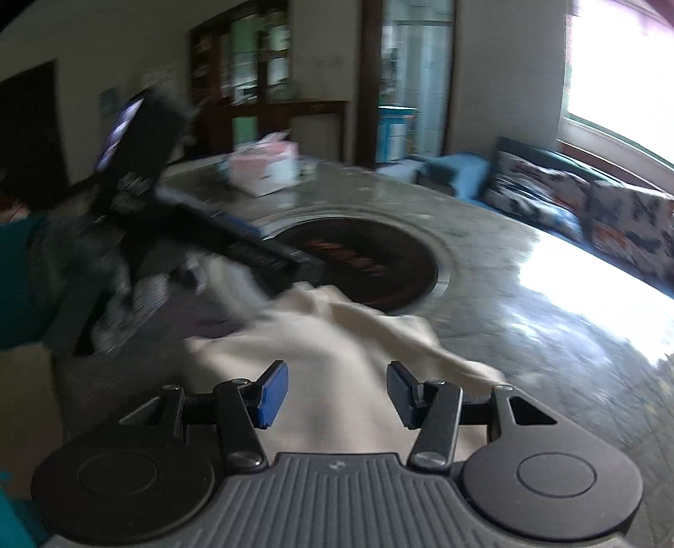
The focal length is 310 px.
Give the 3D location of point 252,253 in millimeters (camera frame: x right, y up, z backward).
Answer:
(-52, 22, -178)

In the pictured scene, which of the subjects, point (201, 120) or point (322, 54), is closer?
point (322, 54)

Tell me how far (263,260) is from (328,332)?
89 millimetres

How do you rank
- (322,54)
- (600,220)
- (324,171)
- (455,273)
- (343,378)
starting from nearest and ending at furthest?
(343,378)
(455,273)
(324,171)
(600,220)
(322,54)

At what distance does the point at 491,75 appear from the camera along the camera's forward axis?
1.508 meters

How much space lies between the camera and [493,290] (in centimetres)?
33.1

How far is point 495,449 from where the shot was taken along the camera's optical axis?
0.185 ft

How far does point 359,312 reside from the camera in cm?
25.4

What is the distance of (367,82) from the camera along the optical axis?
2.173 metres

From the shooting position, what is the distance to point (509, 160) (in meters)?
1.563

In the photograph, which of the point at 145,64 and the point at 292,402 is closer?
the point at 292,402

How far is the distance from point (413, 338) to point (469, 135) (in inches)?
83.89

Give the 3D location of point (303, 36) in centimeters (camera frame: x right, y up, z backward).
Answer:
(-33.4, 236.6, -215.7)

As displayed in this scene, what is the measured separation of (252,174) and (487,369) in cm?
50.0

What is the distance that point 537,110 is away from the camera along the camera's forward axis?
56.83 inches

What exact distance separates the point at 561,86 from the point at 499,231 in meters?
1.803

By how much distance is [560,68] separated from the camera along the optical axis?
1.180 metres

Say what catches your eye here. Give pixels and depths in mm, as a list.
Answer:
- cloth (337, 337): 242 mm
